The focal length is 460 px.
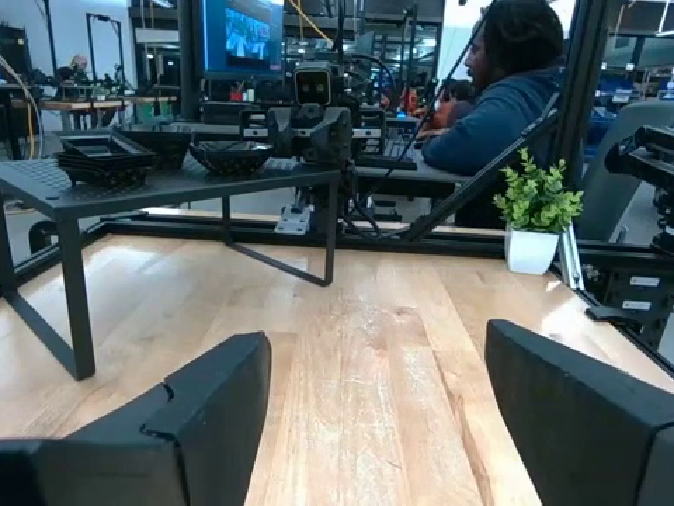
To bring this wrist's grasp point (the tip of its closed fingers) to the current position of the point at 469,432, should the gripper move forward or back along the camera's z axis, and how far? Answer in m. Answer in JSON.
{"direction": "forward", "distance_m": 0.249}

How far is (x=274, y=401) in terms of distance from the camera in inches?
15.01

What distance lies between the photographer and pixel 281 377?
41.4 centimetres

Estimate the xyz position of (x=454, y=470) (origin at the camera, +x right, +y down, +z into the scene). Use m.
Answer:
(0.083, 0.154, 0.320)

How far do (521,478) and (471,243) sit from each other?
0.502 meters

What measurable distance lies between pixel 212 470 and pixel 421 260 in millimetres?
679

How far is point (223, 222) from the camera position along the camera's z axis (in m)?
0.745

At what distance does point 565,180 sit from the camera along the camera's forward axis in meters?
0.708

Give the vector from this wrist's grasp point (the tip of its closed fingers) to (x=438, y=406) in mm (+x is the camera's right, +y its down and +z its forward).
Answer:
(78, 111, 278)

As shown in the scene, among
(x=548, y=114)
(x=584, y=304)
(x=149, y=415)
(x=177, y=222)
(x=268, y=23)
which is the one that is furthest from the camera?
(x=268, y=23)

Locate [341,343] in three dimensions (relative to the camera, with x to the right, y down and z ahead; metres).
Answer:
(0.005, 0.095, 0.478)

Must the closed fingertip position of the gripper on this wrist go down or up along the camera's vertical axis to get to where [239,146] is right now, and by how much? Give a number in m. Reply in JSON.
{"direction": "up", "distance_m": 0.136}

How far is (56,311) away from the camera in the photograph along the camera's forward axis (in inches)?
19.75

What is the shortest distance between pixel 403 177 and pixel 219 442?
90.8 cm

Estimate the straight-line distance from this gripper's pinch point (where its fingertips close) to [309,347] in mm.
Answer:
366

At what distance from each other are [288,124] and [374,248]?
29.8 centimetres

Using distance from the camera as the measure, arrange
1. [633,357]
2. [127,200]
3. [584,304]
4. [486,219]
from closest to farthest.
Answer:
[127,200] → [633,357] → [584,304] → [486,219]

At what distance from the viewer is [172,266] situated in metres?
0.648

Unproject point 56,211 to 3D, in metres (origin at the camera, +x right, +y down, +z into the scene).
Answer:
(-0.209, -0.031, 0.334)

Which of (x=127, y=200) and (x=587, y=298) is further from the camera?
(x=587, y=298)

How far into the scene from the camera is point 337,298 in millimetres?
580

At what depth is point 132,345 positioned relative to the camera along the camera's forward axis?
17.74 inches

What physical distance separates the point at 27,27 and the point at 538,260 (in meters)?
4.614

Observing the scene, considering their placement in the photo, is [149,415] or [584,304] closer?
[149,415]

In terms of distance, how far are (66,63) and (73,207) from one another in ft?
14.599

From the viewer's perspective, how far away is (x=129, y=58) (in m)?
4.033

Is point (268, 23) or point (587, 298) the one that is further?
point (268, 23)
